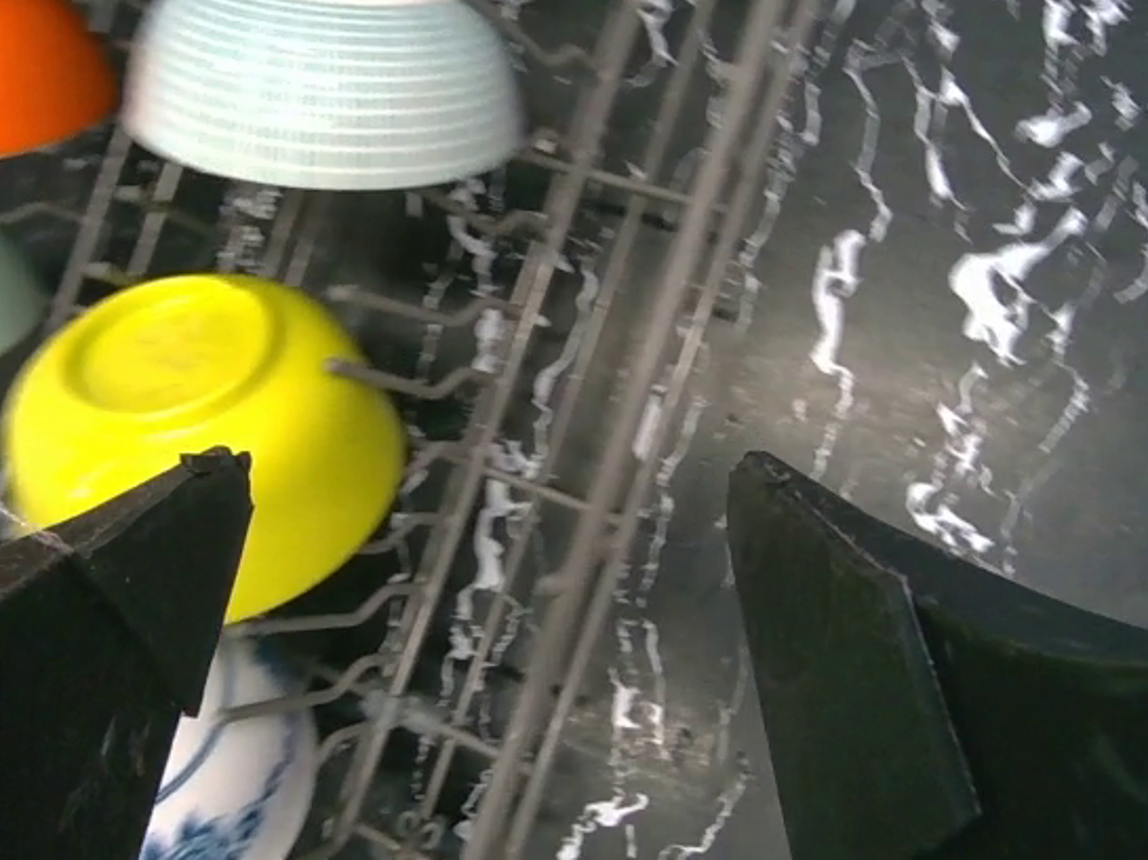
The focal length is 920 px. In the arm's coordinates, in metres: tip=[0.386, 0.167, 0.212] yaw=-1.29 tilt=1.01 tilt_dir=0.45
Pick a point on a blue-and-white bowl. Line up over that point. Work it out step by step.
Blue-and-white bowl: at (239, 780)
Spot straight below the gripper: (640, 469)
Error right in the picture: about -0.097 m
Error up in the picture: about -0.083 m
Picture right, in the arm's axes = (cos(yaw), sin(yaw)) = (cos(-1.29), sin(-1.29)) = (0.277, -0.961)
Picture up, in the arm's axes = (-sin(yaw), cos(yaw)) = (0.961, 0.277)
Move = error right * picture right + error up * picture up = -0.097 * (0.277, -0.961) + (-0.083) * (0.961, 0.277) = (-0.107, 0.070) m
Target = tip + move = (0.386, 0.167) + (-0.107, 0.070) = (0.279, 0.237) m
Distance to move = sqrt((-0.107)^2 + 0.070^2) = 0.128 m
Lined up to begin with (within 0.02 m)? 0.128 >= 0.02, so no
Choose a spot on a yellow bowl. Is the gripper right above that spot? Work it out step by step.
Yellow bowl: at (182, 374)
Spot straight below the gripper: (640, 469)
Error right in the picture: about -0.102 m
Error up in the picture: about 0.026 m
Picture right, in the arm's axes = (cos(yaw), sin(yaw)) = (cos(-1.29), sin(-1.29)) = (0.277, -0.961)
Picture up, in the arm's axes = (-sin(yaw), cos(yaw)) = (0.961, 0.277)
Move = error right * picture right + error up * picture up = -0.102 * (0.277, -0.961) + 0.026 * (0.961, 0.277) = (-0.003, 0.105) m
Target = tip + move = (0.386, 0.167) + (-0.003, 0.105) = (0.383, 0.272) m
Distance to move = sqrt((-0.003)^2 + 0.105^2) = 0.105 m
Lined up (within 0.02 m)? 0.105 >= 0.02, so no
